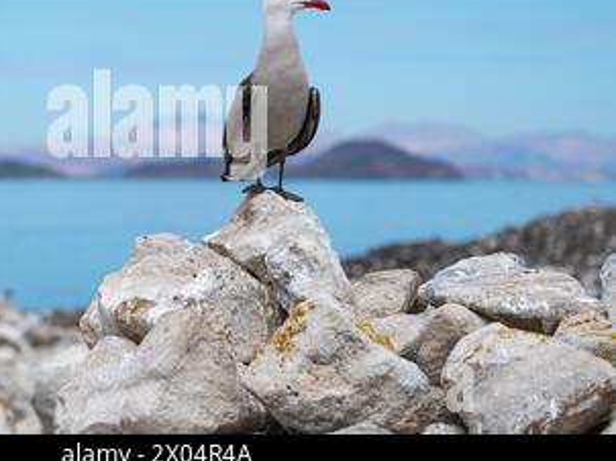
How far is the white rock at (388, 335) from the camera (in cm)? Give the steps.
Endpoints: (358, 322), (424, 328)
Physical size ≈ 31.1 cm
Apparent size = √((424 - 358)² + (328 - 322)²) = 66 px
Focal length ≈ 1390 px
Depth = focal length × physical size / apparent size = 1390 × 31.1 / 66 = 655.0 cm
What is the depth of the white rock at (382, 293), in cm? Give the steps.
Endpoints: (352, 294), (420, 283)
Physical size ≈ 35.0 cm
Apparent size = √((420 - 352)² + (294 - 283)²) = 69 px
Depth = focal length × physical size / apparent size = 1390 × 35.0 / 69 = 705.1 cm
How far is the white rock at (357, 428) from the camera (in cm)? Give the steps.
Endpoints: (330, 433), (392, 433)
Physical size ≈ 25.9 cm
Apparent size = 392 - 330 = 62 px
Depth = focal length × physical size / apparent size = 1390 × 25.9 / 62 = 580.7 cm
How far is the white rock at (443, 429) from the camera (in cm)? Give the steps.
Endpoints: (422, 430), (465, 431)
Physical size ≈ 18.0 cm
Apparent size = √((465 - 422)² + (431 - 430)²) = 43 px
Depth = focal length × physical size / apparent size = 1390 × 18.0 / 43 = 581.9 cm
